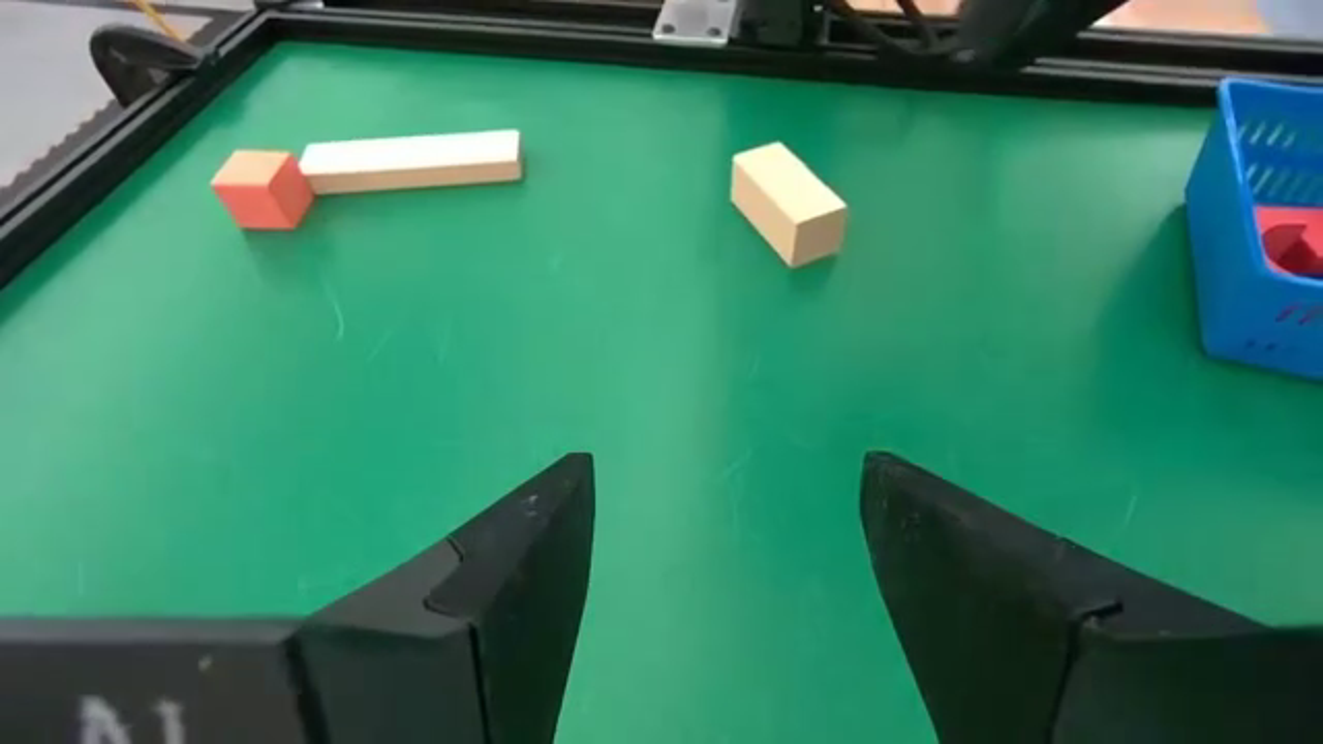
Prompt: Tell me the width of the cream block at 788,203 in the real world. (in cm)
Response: The cream block at 788,203: about 3.9 centimetres.

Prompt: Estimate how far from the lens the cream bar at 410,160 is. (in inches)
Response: That's 14.4 inches.

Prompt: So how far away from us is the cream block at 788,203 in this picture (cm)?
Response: 31.7 centimetres from the camera.

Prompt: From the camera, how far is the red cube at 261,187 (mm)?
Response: The depth is 333 millimetres.

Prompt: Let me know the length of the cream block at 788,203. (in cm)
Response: It's 7.1 centimetres long.

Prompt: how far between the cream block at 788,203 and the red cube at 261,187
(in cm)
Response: My estimate is 26.2 centimetres.

